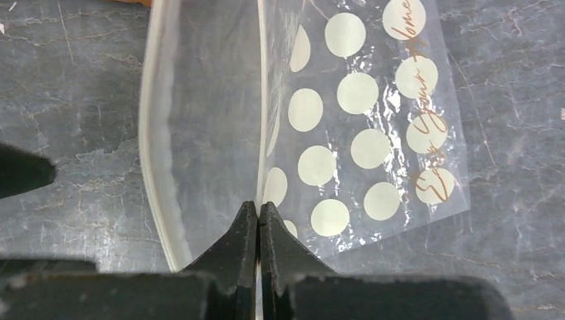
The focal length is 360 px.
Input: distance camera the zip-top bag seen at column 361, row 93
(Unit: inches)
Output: 10.8
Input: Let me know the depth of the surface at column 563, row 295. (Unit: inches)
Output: 11.9
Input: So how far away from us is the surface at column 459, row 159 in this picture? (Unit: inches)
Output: 11.4
